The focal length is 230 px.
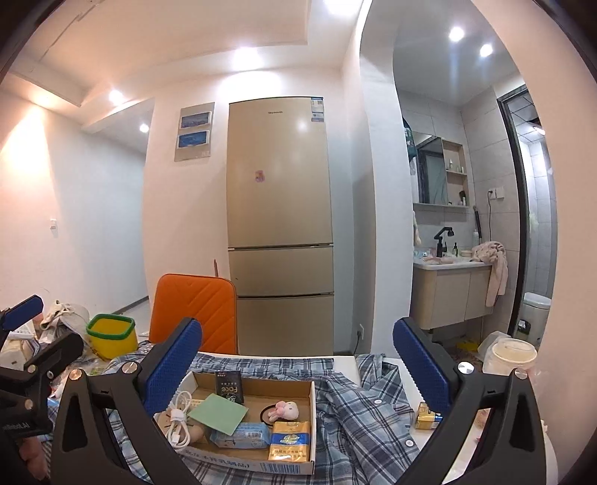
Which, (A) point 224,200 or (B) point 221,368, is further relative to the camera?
(A) point 224,200

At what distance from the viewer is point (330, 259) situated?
44.09 inches

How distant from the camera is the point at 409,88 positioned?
4.896 feet

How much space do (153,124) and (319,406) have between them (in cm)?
224.9

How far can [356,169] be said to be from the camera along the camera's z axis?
1453 millimetres

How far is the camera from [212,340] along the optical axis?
0.604 m

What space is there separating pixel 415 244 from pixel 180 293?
1215 mm

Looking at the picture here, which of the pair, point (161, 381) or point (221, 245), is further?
point (221, 245)

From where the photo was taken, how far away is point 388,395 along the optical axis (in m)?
0.333

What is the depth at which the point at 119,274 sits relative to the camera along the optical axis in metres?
2.436

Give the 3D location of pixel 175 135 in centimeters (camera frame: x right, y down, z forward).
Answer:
(-100.7, -95.7, 151.6)

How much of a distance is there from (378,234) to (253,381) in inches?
40.37

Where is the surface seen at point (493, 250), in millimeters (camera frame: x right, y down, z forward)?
(1385, -9, 1183)

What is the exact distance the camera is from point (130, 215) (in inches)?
104.91

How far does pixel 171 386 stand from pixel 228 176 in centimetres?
113.2

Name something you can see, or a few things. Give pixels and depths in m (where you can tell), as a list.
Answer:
- white tub (511,356)
- small gold box (427,416): 0.244 m
- blue plaid shirt (358,421): 0.257 m
- tissue pack (240,436): 0.237 m
- shallow cardboard box (257,460)
- fridge (280,224): 1.097 m

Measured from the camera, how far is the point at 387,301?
121.9cm

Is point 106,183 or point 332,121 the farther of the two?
point 106,183
